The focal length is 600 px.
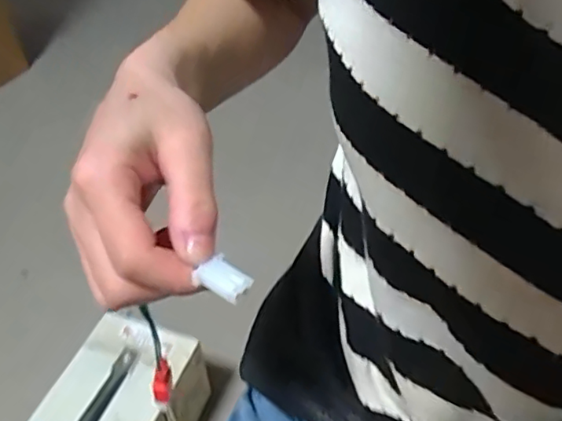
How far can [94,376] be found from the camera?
764 millimetres

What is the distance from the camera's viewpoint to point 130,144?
8.79 inches

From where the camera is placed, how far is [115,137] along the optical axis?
22.4 cm

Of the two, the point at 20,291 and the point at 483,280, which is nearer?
the point at 483,280

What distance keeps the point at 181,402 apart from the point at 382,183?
600 mm

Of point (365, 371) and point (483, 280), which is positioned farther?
point (365, 371)

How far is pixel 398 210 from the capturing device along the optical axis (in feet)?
0.760

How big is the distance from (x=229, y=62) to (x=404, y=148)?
0.155 meters

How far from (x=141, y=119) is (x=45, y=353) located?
4.832 ft

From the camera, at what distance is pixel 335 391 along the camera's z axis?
1.160 feet

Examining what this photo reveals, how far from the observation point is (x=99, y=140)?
0.225 metres

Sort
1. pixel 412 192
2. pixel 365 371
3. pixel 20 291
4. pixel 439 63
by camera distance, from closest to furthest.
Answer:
pixel 439 63 → pixel 412 192 → pixel 365 371 → pixel 20 291

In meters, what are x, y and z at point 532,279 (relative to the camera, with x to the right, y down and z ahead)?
(0.082, 0.022, 0.200)

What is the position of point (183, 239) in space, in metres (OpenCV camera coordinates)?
(-0.036, 0.011, 0.220)

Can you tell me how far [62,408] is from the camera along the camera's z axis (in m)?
0.734

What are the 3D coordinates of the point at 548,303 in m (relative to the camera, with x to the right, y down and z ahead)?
(0.086, 0.030, 0.200)

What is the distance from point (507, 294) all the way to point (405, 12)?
0.338 ft

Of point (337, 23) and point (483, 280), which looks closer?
point (483, 280)

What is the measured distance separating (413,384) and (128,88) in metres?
0.185

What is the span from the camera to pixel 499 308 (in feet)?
0.711

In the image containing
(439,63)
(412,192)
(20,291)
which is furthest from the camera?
(20,291)

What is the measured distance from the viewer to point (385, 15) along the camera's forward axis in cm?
21.5

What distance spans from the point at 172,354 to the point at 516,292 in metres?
0.616
